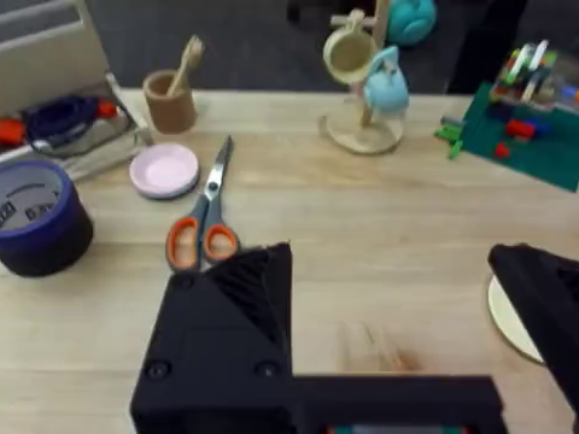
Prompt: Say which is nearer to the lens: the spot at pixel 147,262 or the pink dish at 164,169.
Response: The spot at pixel 147,262.

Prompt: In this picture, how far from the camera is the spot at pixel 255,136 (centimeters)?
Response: 58 centimeters.

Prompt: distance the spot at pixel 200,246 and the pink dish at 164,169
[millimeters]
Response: 124 millimeters.

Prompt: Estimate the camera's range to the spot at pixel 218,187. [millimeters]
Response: 518 millimeters.

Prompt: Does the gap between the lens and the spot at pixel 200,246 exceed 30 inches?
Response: No.

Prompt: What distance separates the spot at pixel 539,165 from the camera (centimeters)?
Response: 56 centimeters.

